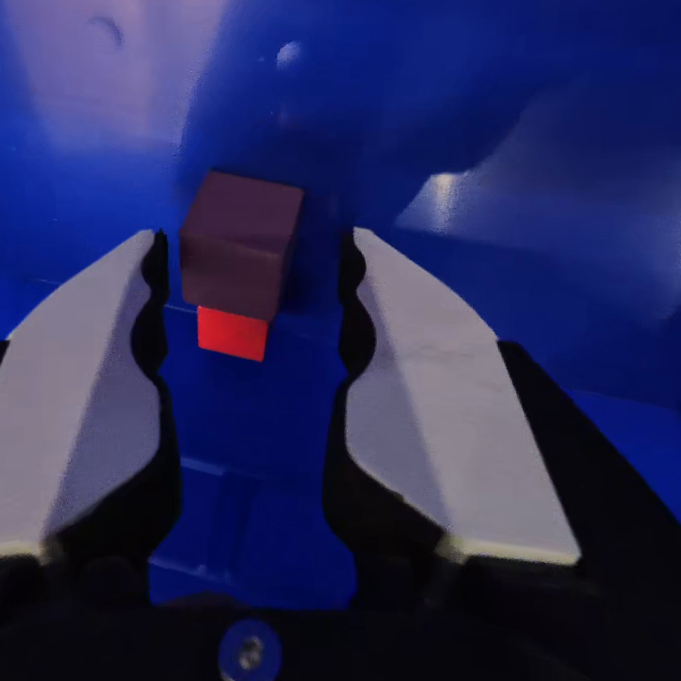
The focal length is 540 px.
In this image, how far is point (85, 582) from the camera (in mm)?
57

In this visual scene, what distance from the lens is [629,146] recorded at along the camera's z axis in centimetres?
11.8

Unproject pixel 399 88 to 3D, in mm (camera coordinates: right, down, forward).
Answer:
(11, -54, 111)

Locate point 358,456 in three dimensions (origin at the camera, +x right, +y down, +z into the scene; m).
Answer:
(0.002, 0.015, 0.075)

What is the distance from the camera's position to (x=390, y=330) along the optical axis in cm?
9.7

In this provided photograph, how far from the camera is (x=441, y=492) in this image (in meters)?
0.073

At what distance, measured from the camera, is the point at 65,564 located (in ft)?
0.204

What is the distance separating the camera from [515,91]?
110 mm

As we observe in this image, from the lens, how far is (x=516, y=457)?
0.078m

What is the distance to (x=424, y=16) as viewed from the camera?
0.326ft

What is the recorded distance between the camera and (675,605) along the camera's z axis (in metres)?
0.066
